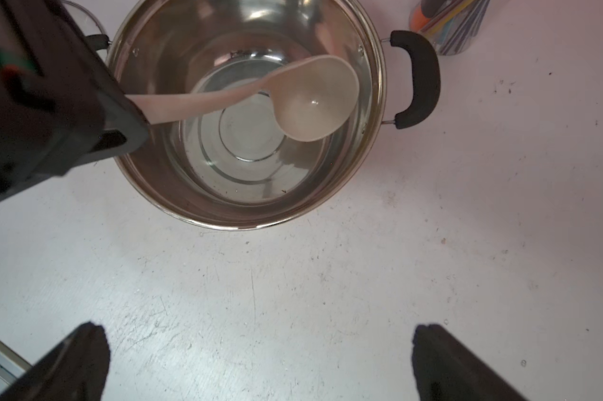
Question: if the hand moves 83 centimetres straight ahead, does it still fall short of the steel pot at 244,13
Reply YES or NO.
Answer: NO

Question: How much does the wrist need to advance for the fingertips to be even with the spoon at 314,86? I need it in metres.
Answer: approx. 0.267 metres

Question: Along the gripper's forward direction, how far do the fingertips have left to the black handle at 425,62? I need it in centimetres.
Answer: approx. 22.3 centimetres

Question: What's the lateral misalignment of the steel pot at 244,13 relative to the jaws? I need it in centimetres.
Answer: left 2.8 centimetres

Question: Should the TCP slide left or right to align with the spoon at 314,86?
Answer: right

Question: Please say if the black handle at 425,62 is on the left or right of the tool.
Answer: right

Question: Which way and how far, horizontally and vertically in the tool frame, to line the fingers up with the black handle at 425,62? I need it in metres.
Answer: right 0.137 metres, up 0.036 metres

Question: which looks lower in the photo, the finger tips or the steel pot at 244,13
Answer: the finger tips

